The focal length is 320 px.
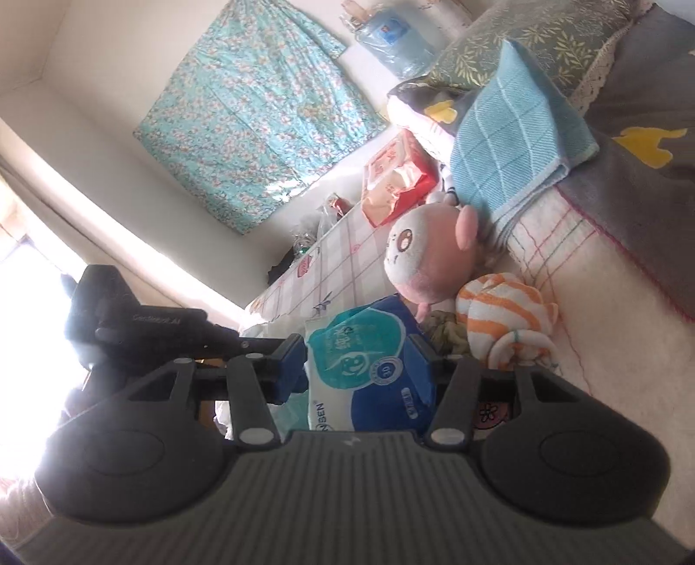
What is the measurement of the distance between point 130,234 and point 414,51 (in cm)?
178.7

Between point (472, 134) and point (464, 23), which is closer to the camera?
point (472, 134)

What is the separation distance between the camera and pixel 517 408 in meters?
0.065

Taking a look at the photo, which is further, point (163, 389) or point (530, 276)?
point (530, 276)

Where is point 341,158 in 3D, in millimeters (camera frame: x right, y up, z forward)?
(-64, 645, 1881)

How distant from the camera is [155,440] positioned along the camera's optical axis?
49 millimetres

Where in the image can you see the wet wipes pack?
(369, 370)

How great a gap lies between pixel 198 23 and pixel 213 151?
2.780ft

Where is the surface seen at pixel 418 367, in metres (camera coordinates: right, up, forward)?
(0.022, -0.034, 0.104)

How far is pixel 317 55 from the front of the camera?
1.512m

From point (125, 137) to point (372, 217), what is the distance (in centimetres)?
220.2

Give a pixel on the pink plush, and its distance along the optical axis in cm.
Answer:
(430, 261), 23.6 cm

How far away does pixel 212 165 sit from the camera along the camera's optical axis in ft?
6.136

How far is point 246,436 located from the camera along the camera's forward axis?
56 millimetres

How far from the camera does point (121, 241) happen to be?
154.9 centimetres

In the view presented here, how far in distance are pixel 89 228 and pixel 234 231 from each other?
1033 mm

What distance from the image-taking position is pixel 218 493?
4.0 centimetres

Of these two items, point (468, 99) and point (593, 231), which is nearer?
point (593, 231)

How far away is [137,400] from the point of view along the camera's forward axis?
0.060m
